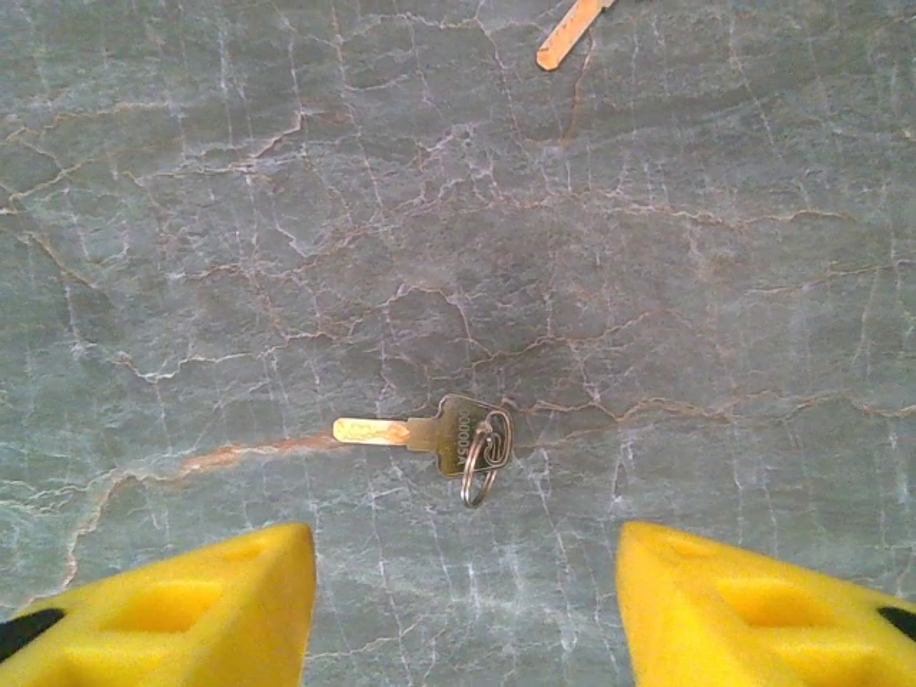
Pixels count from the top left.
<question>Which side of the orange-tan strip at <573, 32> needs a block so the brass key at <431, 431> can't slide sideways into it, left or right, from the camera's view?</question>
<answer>Left</answer>
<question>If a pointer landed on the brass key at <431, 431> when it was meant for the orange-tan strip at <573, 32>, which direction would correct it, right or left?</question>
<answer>Right</answer>
